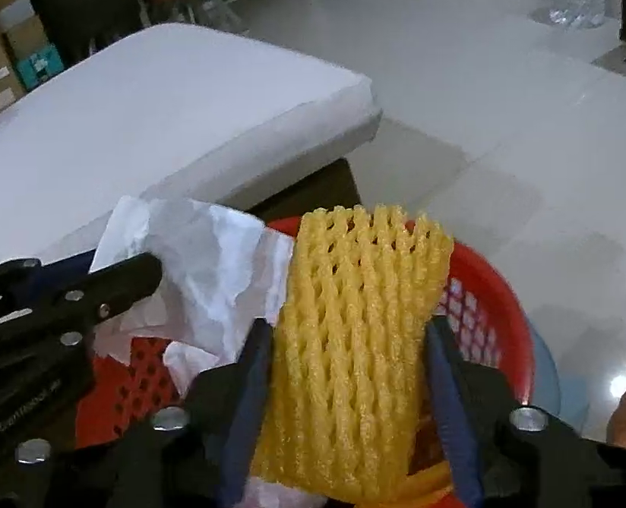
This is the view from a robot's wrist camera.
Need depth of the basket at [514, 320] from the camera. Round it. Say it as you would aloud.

Eighteen centimetres.

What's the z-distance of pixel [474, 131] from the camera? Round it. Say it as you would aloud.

One hundred ten centimetres.

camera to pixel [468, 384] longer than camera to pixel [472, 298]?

No.

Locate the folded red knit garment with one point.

Can't see any folded red knit garment.

